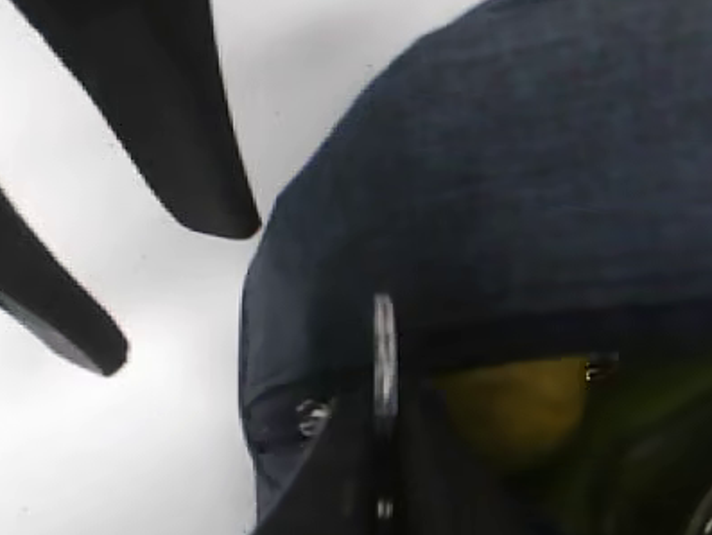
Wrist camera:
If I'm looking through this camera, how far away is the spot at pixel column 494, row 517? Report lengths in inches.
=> 3.4 inches
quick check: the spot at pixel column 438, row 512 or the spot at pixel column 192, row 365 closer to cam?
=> The spot at pixel column 438, row 512
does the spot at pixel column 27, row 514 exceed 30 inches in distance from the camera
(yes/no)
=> No
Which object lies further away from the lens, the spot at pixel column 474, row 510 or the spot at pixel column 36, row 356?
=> The spot at pixel column 36, row 356
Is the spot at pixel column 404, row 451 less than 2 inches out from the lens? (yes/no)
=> No
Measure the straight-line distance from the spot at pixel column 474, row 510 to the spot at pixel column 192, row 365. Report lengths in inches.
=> 8.6 inches
